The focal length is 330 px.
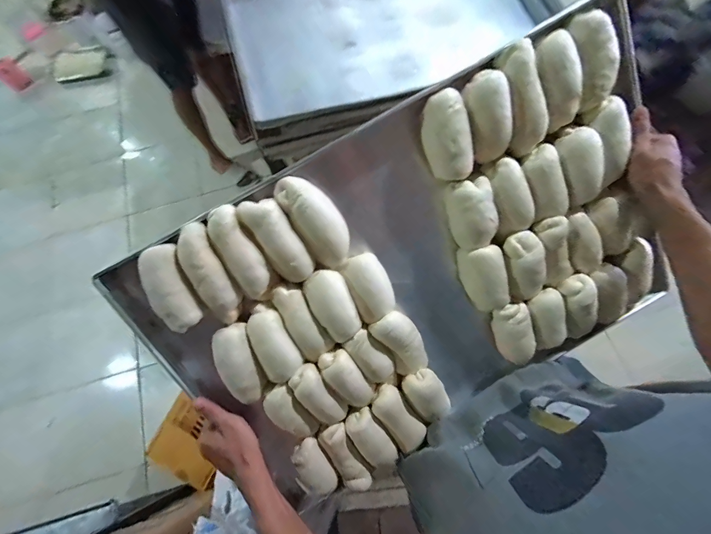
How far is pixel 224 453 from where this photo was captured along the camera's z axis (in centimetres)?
43.6

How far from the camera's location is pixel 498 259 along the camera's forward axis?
463mm

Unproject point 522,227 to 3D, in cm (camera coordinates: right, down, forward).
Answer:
(23.0, -5.4, 46.1)

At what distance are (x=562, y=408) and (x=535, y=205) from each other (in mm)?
265

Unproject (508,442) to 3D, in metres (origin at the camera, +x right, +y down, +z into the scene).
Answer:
(0.143, 0.165, 0.313)

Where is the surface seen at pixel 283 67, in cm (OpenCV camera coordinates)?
(-16.5, -45.7, 76.3)

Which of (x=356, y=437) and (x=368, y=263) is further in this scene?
(x=356, y=437)

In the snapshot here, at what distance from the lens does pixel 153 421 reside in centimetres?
154.8

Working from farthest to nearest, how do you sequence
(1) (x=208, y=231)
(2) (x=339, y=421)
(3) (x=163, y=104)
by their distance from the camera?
(3) (x=163, y=104)
(2) (x=339, y=421)
(1) (x=208, y=231)

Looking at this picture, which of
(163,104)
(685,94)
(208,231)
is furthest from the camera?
(163,104)

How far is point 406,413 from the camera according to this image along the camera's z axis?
48.6 centimetres

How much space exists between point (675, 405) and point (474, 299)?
26.8 centimetres

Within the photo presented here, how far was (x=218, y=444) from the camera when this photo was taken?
1.436 ft

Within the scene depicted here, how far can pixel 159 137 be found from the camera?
2163mm

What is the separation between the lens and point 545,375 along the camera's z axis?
448 mm

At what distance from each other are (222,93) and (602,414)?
66.54 inches

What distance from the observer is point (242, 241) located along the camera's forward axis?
0.397m

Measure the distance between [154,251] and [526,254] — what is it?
468 millimetres

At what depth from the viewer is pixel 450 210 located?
45.0cm

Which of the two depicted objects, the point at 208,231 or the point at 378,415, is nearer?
the point at 208,231

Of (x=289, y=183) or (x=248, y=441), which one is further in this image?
(x=248, y=441)

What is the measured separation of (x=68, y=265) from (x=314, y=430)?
2102 mm

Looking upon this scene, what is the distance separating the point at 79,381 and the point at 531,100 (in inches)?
91.21
